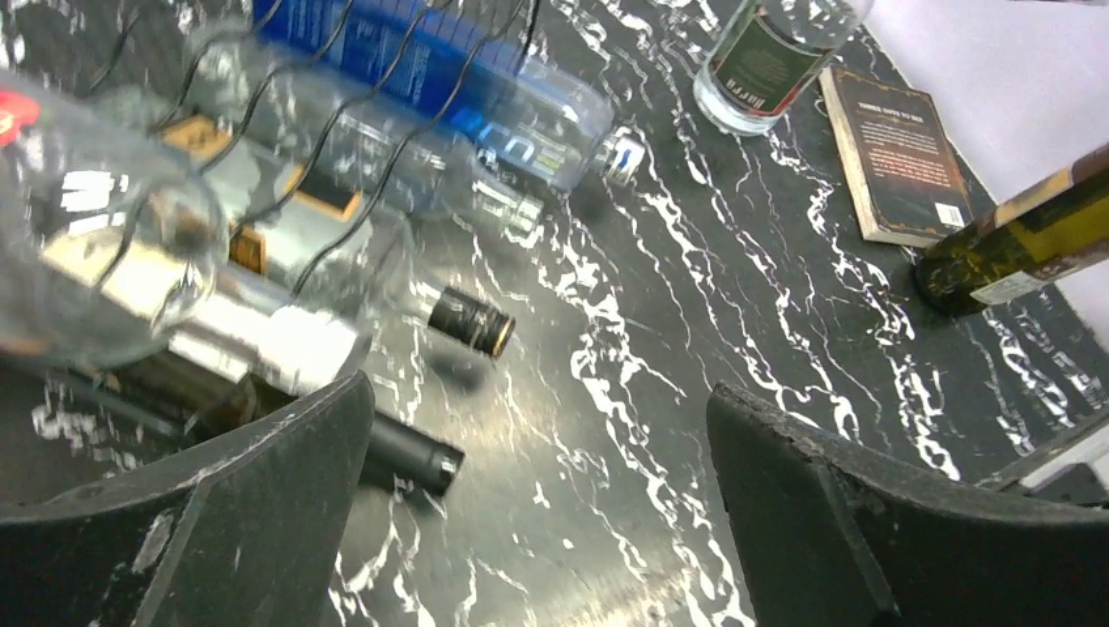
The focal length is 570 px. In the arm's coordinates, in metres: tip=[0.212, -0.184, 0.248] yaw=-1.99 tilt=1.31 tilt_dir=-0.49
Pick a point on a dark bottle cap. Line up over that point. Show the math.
Dark bottle cap: pixel (467, 319)
Where the gripper would land: (454, 480)
Error right in the image ≈ 0.001 m
Error up in the image ≈ 0.093 m
Image right, in the arm's axes = (cos(yaw), sin(yaw)) = (cos(-1.99), sin(-1.99)) = (-0.407, -0.913)
Image up, in the arm's axes = (-sin(yaw), cos(yaw)) = (0.913, -0.407)
Move = error right × image right + error up × image up = 0.001 × (-0.407, -0.913) + 0.093 × (0.913, -0.407) = (0.085, -0.039) m
Goal = tip + move = (0.212, -0.184) + (0.085, -0.039) = (0.297, -0.223) m
Distance to move = √(0.085² + (-0.039)²) = 0.094 m
Already lined up (within 0.02 m)? 0.094 ≥ 0.02, so no
